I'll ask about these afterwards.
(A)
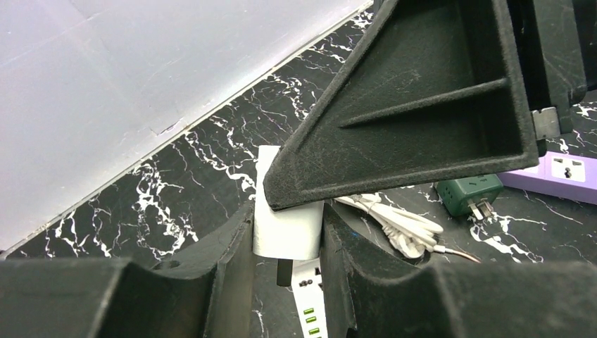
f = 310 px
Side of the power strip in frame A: right.
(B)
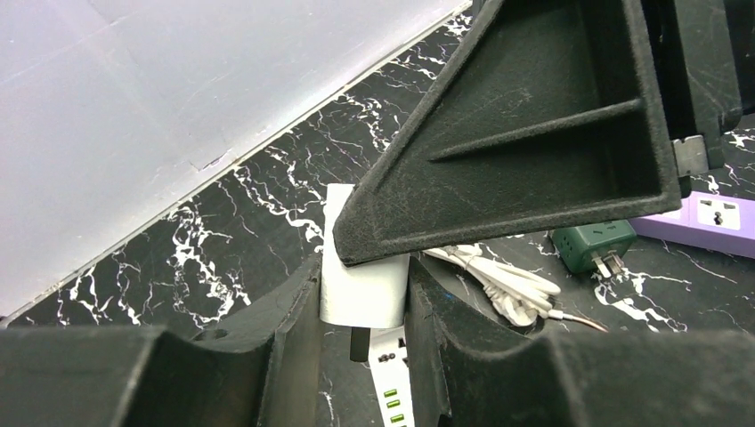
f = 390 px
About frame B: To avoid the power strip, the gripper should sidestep left.
